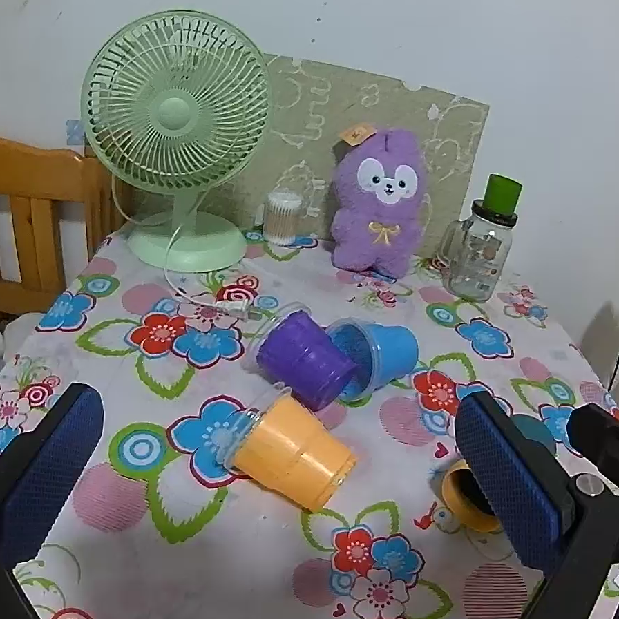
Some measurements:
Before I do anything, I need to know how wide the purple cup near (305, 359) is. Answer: 8.2 cm
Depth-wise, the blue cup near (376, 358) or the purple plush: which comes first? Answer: the blue cup
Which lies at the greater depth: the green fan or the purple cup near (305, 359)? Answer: the green fan
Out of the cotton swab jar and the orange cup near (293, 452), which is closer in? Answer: the orange cup
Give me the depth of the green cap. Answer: 53.1 cm
